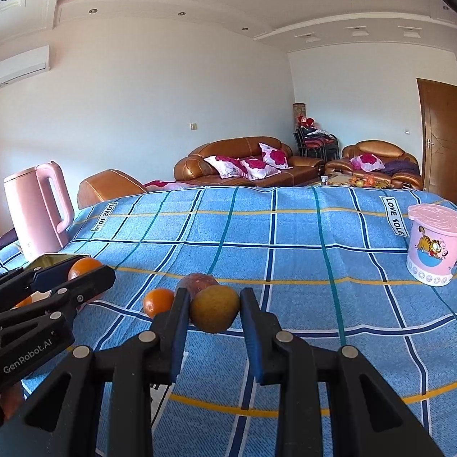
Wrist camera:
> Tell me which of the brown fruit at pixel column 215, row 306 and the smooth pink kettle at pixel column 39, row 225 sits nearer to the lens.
The closer one is the brown fruit.
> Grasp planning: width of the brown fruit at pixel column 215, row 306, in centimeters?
Best guess: 2.4 centimeters.
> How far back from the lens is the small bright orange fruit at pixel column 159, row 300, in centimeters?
That's 21.5 centimeters.
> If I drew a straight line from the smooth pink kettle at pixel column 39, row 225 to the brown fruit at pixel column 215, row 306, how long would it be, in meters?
roughly 0.497 meters
